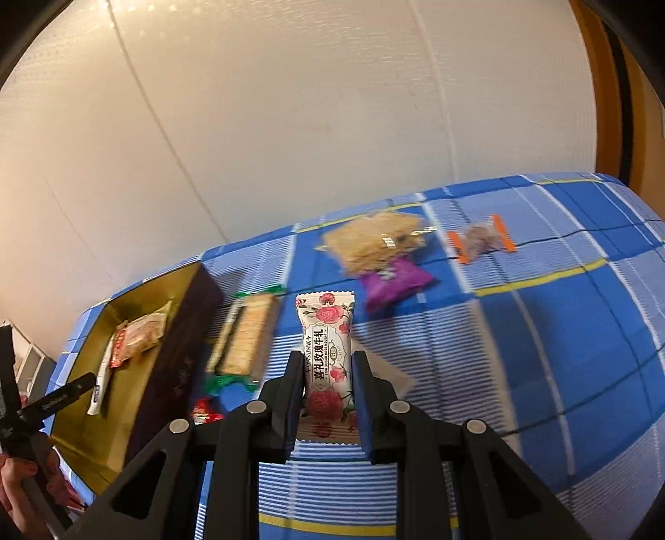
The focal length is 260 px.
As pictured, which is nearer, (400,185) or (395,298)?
(395,298)

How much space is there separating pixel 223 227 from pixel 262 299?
23.5cm

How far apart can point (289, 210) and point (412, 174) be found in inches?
7.69

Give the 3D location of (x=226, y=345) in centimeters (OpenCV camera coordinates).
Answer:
(-8.8, 4.9, 20.8)

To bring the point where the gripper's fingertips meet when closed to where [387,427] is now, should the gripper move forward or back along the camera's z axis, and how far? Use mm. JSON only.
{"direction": "back", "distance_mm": 59}

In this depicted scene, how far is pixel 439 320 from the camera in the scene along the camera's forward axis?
0.576 ft

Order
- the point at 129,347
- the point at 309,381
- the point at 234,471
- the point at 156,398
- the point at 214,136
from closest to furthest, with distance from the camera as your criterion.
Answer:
the point at 234,471 < the point at 309,381 < the point at 156,398 < the point at 129,347 < the point at 214,136

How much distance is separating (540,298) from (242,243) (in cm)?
37.6

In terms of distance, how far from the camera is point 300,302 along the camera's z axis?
139mm

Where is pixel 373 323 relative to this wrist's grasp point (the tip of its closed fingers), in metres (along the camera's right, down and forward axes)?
(0.036, -0.010, 0.066)

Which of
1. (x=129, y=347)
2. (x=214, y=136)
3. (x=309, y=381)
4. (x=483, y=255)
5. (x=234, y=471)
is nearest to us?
(x=234, y=471)

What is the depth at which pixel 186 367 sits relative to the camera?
0.672ft

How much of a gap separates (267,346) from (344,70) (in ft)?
1.089

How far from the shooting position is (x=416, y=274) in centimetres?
18.0

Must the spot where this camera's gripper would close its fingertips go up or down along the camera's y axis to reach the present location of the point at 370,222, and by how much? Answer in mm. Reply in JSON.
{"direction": "up", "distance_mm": 99}

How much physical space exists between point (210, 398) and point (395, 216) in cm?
23.1

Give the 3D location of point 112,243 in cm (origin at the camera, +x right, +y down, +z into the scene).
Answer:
(-48.2, -10.4, 41.7)

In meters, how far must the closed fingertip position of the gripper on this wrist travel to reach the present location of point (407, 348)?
0.068

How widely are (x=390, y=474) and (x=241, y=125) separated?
0.403 metres

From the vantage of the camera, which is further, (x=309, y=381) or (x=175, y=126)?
(x=175, y=126)

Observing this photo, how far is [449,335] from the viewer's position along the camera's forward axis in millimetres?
164

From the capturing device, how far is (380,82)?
0.241 m

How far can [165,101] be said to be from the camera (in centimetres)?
24.2

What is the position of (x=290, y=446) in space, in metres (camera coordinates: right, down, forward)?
(-0.011, 0.049, 0.068)

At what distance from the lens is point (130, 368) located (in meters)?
0.268

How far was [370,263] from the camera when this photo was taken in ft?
0.626

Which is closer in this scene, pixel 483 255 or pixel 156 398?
pixel 156 398
